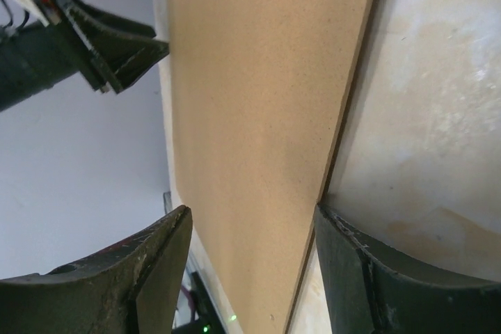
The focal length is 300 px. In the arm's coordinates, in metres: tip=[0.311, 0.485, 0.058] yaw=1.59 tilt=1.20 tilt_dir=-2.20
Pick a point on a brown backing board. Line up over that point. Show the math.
Brown backing board: at (265, 52)
Where the gripper would land: (303, 200)
Offset right in the image ≈ -0.039 m
Offset up in the image ≈ 0.078 m
Image right, in the arm's axes = (cos(yaw), sin(yaw)) = (cos(1.59), sin(1.59)) = (-0.019, 1.000)
Image up, in the arm's axes = (-sin(yaw), cos(yaw)) = (-1.000, -0.019)
Move = offset right · image right + offset up · image up = -0.039 · (-0.019, 1.000) + 0.078 · (-1.000, -0.019) = (-0.077, -0.040) m
Target = tip + move = (0.311, 0.485) + (-0.077, -0.040) = (0.234, 0.445) m
Distance to move = √((-0.077)² + (-0.040)²) = 0.087 m
Already lined up (within 0.02 m)? 0.087 ≥ 0.02, so no
